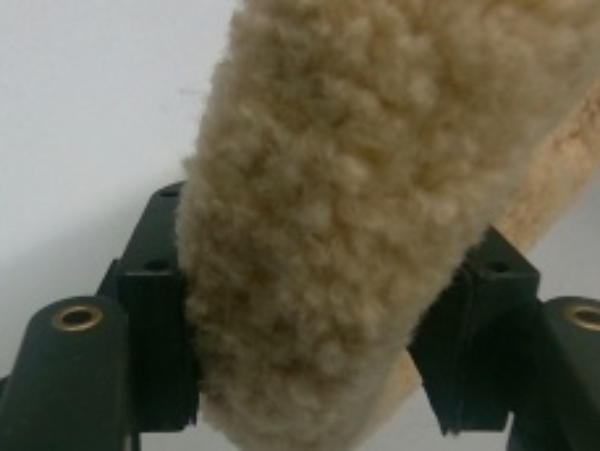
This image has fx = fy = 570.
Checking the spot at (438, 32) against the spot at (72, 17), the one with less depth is the spot at (438, 32).
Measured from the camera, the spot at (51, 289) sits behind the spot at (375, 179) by ninety-seven millimetres.
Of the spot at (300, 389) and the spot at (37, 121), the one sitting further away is the spot at (37, 121).
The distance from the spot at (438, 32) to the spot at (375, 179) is seventeen millimetres.
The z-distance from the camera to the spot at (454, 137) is sixty-seven millimetres.
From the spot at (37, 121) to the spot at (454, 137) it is one hundred eighty-one millimetres.
